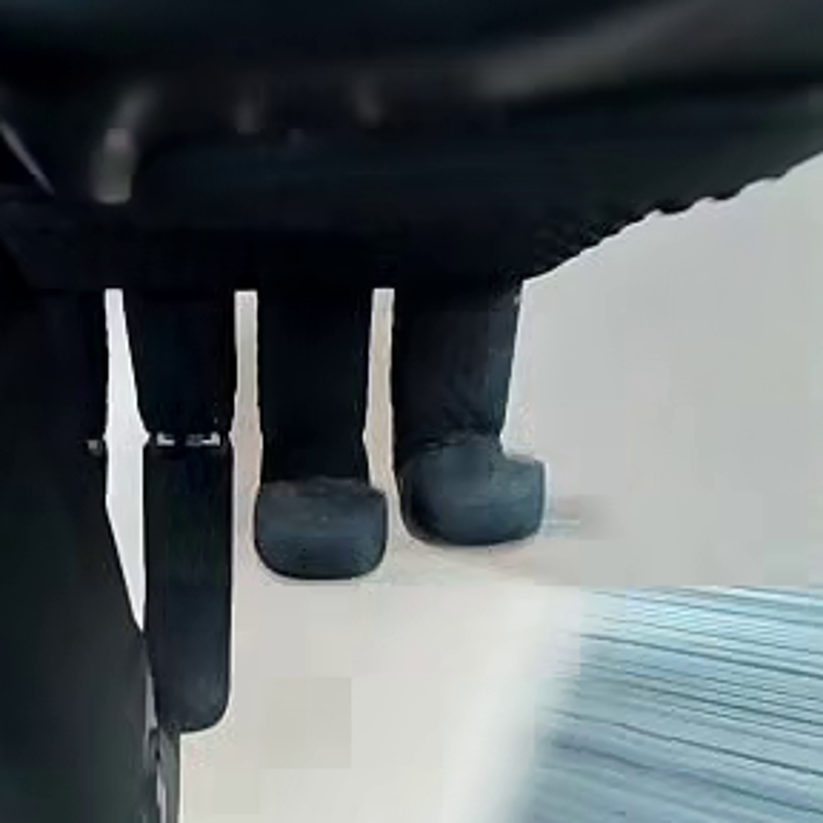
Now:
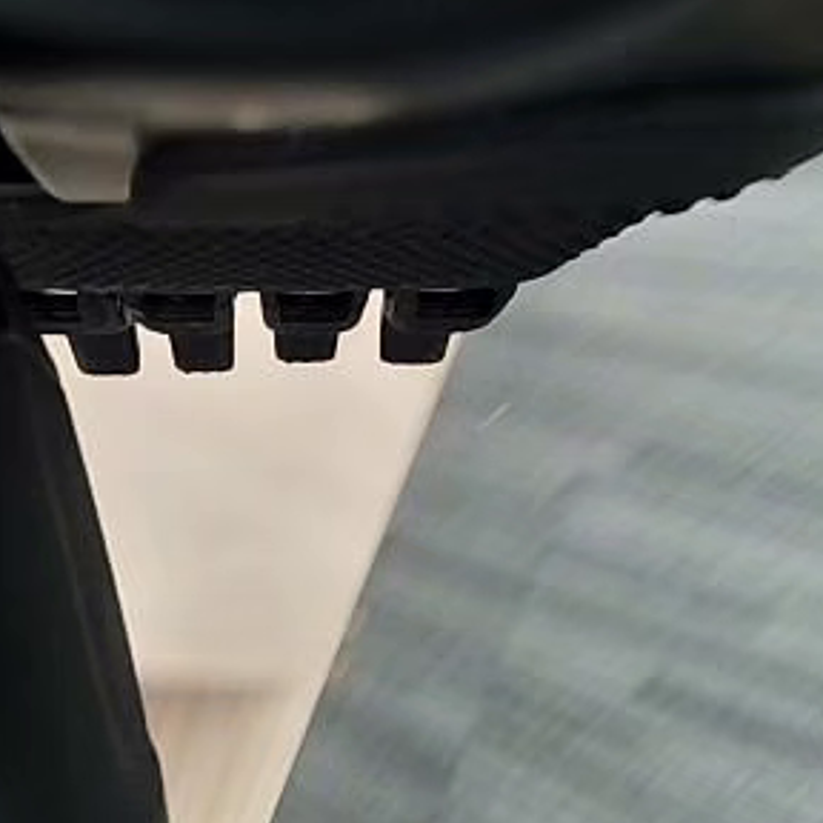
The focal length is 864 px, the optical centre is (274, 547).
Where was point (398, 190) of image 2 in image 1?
on the gripper
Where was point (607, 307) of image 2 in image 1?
[590, 746]
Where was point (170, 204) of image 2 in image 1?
on the gripper
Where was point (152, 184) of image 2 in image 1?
on the gripper
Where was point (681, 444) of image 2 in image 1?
out of view
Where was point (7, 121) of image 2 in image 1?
on the gripper
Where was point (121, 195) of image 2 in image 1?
on the gripper
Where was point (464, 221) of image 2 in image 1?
on the gripper
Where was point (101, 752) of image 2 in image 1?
on the gripper
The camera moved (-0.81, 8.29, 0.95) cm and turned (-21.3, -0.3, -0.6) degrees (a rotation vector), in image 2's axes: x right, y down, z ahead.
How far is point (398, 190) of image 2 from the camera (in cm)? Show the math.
In image 1: it moves with the camera, so can't triangulate
Depth ≈ 6.6 cm
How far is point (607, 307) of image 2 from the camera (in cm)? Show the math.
In image 1: (590, 746)
Lens distortion: small
Corrected for the turn = (590, 746) rotated by (21.3, 0.3, 0.6) degrees = (590, 424)
Disparity in y = 424 - 307 = 117 px
Pixels from centre = 424 - 547 = -123 px
Depth = (focal length * move down - pixels from centre * move ahead) / disparity = (864 * 8.29 - (-123) * 0.95) / 117 = (7162.56 - (-116.85)) / 117 = 7279.41 / 117 = 62.2 cm
